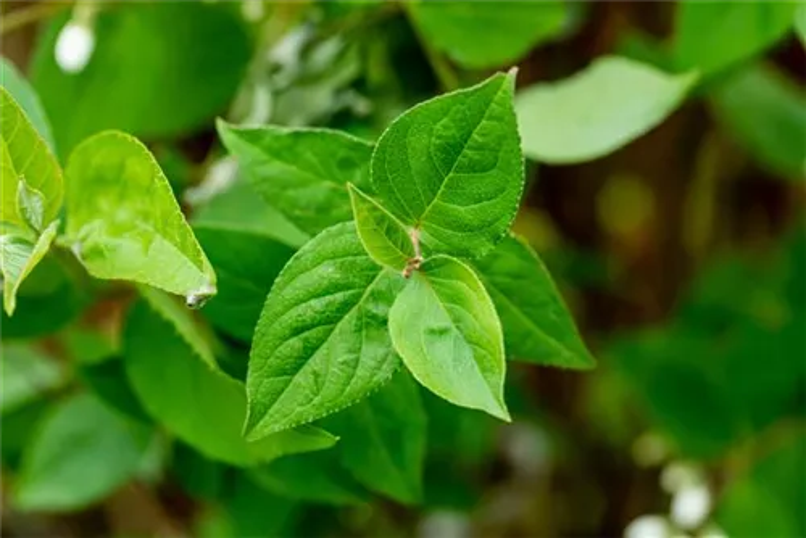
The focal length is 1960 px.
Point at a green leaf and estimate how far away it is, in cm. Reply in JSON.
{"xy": [321, 334], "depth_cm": 39.7}
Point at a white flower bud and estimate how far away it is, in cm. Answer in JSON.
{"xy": [74, 47], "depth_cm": 53.7}
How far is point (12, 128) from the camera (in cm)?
41.6
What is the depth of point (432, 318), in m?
0.396
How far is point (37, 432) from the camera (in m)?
0.585
